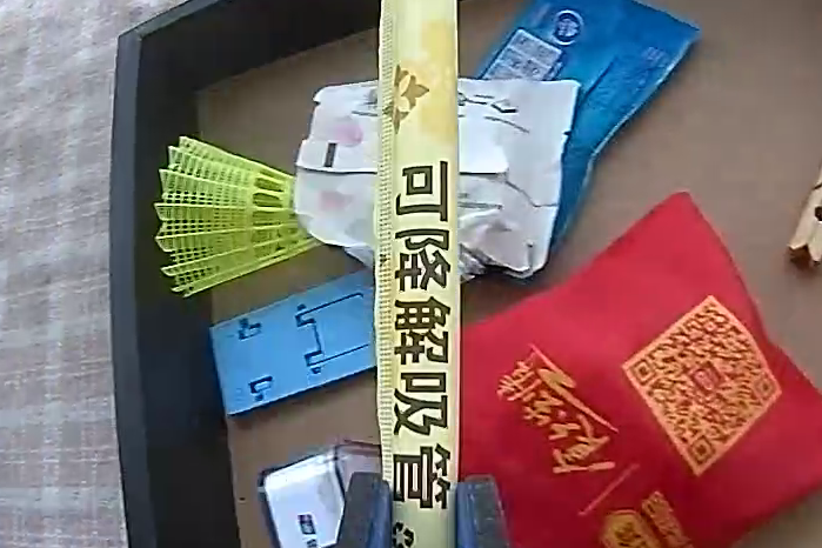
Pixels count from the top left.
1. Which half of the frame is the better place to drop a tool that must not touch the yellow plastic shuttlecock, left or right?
Right.
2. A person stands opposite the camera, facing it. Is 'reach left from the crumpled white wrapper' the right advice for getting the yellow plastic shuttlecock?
No.
